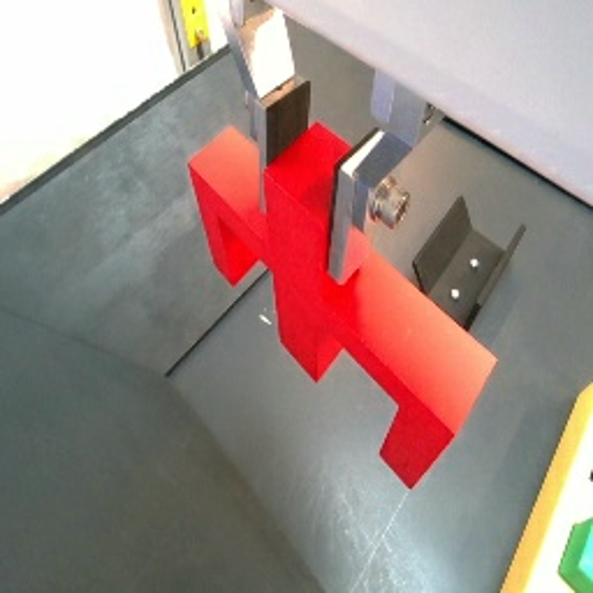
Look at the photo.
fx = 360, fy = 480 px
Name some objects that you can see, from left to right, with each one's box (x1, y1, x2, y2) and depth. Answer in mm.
black metal bracket: [412, 197, 526, 329]; 470 mm
yellow and white board: [503, 385, 593, 593]; 299 mm

